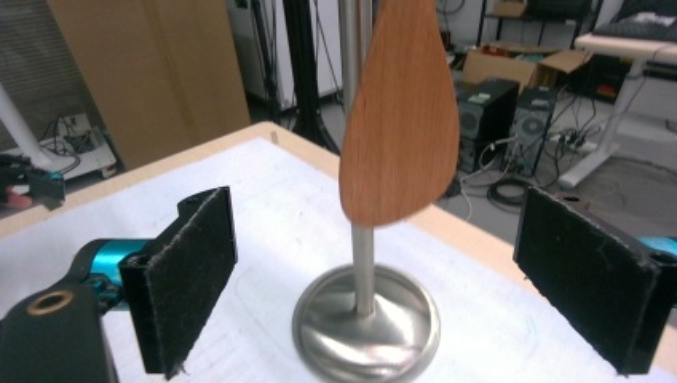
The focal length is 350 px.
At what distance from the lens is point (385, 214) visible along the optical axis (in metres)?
0.203

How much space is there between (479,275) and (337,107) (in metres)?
2.265

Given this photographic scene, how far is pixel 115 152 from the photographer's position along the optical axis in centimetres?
201.8

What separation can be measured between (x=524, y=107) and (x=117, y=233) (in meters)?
1.569

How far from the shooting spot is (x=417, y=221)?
0.478 meters

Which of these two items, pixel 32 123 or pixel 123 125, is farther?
pixel 32 123

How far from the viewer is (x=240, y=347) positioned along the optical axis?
0.338m

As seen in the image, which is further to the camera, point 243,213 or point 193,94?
point 193,94

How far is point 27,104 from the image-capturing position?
213.8 cm

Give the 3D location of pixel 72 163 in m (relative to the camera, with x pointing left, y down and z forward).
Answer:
(1.440, -0.148, 1.866)

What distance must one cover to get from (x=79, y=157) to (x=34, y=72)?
0.720 m

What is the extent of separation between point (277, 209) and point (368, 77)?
0.385 meters

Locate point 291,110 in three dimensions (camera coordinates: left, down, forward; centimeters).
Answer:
(30.7, -52.3, 227.1)

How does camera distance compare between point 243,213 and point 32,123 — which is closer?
point 243,213

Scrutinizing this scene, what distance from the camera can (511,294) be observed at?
36.6 centimetres

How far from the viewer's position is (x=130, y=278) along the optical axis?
0.061 meters

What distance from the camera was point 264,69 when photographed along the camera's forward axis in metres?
1.447

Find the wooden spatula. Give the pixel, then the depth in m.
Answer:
(399, 120), 0.174 m
